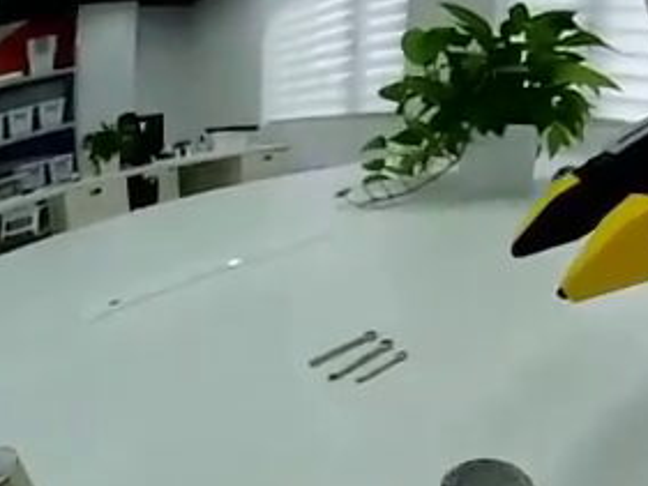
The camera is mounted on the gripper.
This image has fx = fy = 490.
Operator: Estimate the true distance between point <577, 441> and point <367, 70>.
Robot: 353.8cm
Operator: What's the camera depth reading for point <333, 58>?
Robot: 371.1cm
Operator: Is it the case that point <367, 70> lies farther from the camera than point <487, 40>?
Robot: yes
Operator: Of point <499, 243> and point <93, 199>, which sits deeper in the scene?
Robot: point <93, 199>
